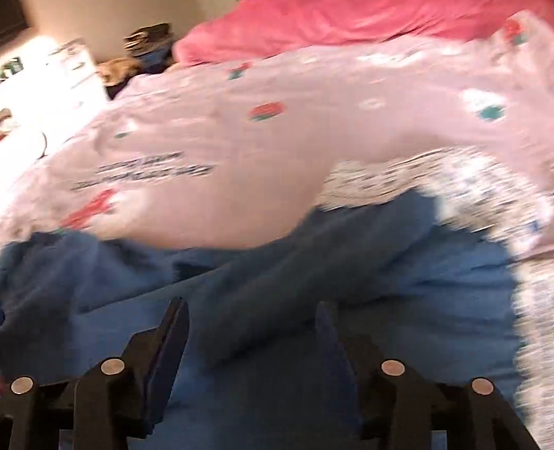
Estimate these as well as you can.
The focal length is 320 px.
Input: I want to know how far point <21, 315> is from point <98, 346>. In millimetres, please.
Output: 102
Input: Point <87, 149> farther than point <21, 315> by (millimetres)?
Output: 349
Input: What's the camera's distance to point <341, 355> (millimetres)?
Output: 85
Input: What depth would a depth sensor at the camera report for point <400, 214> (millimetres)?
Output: 206
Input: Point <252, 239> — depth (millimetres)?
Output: 258
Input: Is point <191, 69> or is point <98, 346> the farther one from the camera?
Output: point <191, 69>
